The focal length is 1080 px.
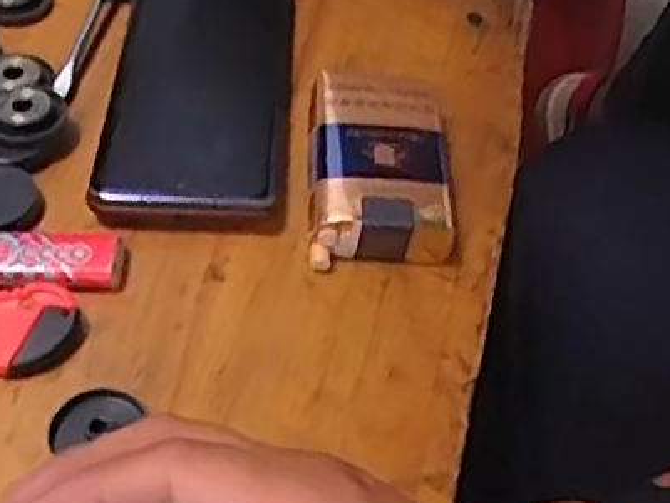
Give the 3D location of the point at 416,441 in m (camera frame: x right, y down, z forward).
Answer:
(0.028, 0.066, 0.377)

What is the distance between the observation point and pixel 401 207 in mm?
415

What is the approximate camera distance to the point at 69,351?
38.7 centimetres

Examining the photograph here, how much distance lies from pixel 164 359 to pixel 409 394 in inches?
3.50

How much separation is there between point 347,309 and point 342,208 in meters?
0.039

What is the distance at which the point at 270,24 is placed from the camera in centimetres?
51.5

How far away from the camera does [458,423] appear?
38.2 centimetres

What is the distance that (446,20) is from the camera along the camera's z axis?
52.9cm

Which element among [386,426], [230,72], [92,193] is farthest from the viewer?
[230,72]

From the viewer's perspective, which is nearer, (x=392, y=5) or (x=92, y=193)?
(x=92, y=193)

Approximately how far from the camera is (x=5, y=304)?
15.41 inches

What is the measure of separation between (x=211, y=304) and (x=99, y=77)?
128mm

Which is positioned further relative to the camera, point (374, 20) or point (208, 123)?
point (374, 20)

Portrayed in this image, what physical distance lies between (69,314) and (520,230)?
0.585ft

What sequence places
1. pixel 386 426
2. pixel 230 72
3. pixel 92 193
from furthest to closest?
pixel 230 72 → pixel 92 193 → pixel 386 426

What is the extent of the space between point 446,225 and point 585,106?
0.651m

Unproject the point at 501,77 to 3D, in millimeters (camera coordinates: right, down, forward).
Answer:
(79, -82, 508)

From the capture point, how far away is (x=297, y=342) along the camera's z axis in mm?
399

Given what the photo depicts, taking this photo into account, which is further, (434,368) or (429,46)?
(429,46)

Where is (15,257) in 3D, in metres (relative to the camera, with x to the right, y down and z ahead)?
(-0.118, 0.002, 0.404)

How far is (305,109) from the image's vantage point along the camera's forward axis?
0.465 meters

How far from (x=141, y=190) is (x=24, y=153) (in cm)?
5.6

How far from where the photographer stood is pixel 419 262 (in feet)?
1.395
